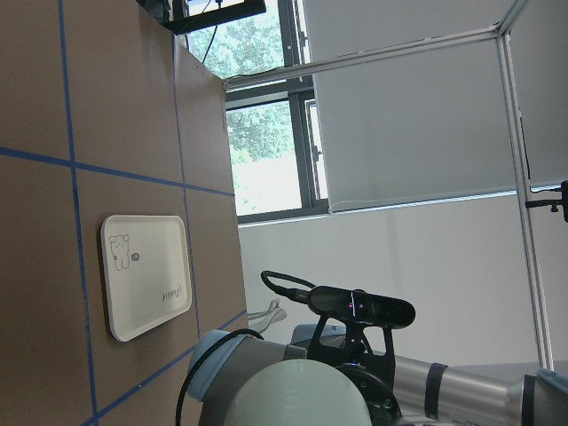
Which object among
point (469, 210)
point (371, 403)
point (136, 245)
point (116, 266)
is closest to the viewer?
point (371, 403)

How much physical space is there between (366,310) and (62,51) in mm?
629

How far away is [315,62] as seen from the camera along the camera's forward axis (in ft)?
4.48

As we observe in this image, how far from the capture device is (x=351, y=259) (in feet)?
8.32

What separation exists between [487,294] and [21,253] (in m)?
2.41

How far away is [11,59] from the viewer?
21.92 inches

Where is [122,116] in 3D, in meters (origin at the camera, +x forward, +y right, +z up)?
(0.807, -0.318, 0.193)

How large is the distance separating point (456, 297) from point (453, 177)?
700 mm

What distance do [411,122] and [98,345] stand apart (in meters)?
2.21

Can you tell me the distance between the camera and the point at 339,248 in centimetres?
255.5

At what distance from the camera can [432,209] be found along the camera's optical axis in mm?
2434

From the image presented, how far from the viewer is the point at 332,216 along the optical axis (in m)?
2.56

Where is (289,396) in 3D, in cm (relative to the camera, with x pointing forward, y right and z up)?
(23.4, 0.3, -10.2)

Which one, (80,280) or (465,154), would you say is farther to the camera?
(465,154)

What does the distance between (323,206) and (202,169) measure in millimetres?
1606

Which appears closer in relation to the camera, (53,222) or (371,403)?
(371,403)

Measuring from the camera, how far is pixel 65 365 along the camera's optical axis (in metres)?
0.59

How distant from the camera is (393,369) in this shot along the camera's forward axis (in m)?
0.35

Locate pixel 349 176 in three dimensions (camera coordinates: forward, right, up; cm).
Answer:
(255.0, 40.0, 24.3)

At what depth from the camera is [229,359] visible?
442mm

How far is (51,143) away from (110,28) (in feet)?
1.04

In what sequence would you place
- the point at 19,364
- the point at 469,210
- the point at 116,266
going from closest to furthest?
1. the point at 19,364
2. the point at 116,266
3. the point at 469,210

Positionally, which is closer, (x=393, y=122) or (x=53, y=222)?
(x=53, y=222)
